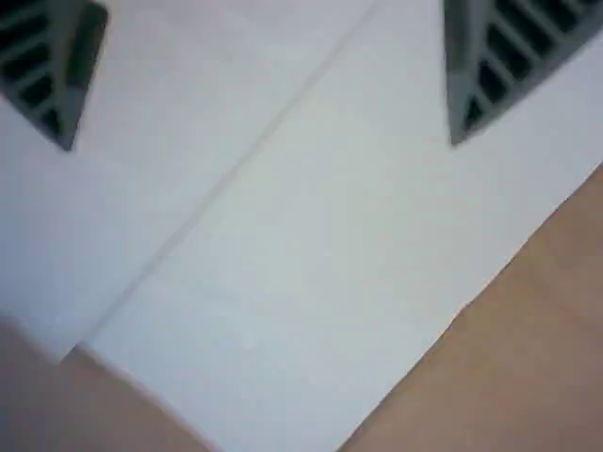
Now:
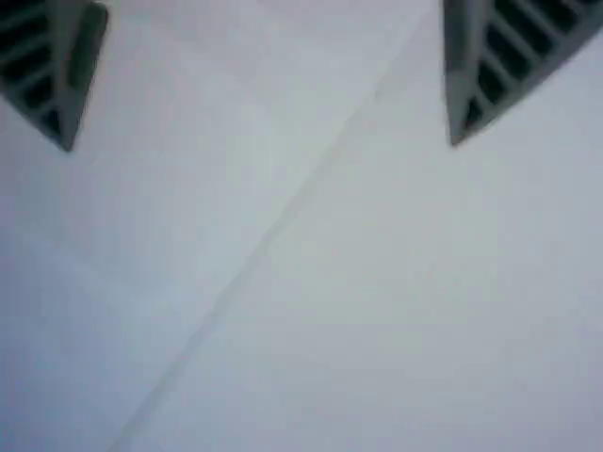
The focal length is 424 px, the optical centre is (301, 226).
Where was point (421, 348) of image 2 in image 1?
out of view
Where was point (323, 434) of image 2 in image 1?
out of view
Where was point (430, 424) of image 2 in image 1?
out of view
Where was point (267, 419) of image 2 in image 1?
out of view
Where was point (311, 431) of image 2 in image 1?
out of view
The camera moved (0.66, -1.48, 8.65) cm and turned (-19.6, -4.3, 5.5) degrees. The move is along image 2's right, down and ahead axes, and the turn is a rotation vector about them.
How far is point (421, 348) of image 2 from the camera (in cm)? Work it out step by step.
Same point in image 1: out of view, so can't triangulate
Depth by eye ≈ 20.7 cm
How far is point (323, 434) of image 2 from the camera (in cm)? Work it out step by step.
Same point in image 1: out of view, so can't triangulate
Depth by eye ≈ 20.5 cm
